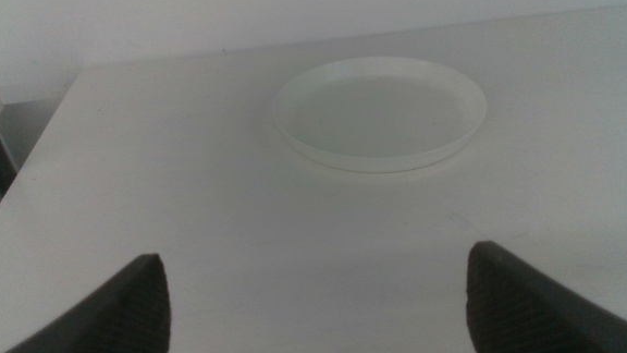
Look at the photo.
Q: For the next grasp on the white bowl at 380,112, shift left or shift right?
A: right
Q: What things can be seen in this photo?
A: A round white dish, a pale table and two dark gripper fingers.
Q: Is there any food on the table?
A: No, there isn't any.
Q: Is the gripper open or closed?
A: It is open.
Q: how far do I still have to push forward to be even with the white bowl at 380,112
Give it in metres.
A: about 0.336 m
